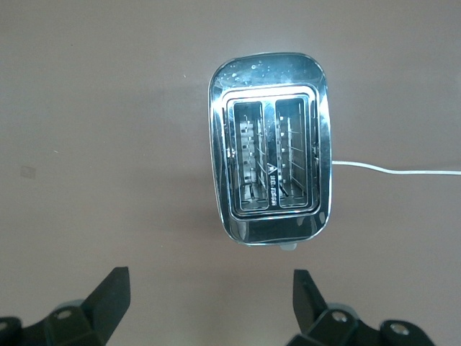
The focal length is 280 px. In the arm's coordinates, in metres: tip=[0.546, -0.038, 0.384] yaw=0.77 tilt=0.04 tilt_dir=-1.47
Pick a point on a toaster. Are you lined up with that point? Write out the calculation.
Toaster: at (269, 148)
Going straight down, the gripper lands at: (226, 196)
Offset right in the picture ≈ 0.058 m
Offset up in the picture ≈ 0.062 m
Picture right, in the arm's axes = (cos(yaw), sin(yaw)) = (cos(0.77), sin(0.77)) = (0.718, 0.696)
Picture up, in the arm's axes = (-sin(yaw), cos(yaw)) = (-0.696, 0.718)
Move = offset right · picture right + offset up · picture up = 0.058 · (0.718, 0.696) + 0.062 · (-0.696, 0.718) = (-0.002, 0.085) m
Target = tip + move = (0.546, -0.038) + (-0.002, 0.085) = (0.544, 0.047) m
Length of the move = √((-0.002)² + 0.085²) = 0.085 m
Lined up (within 0.02 m)? 0.085 ≥ 0.02, so no
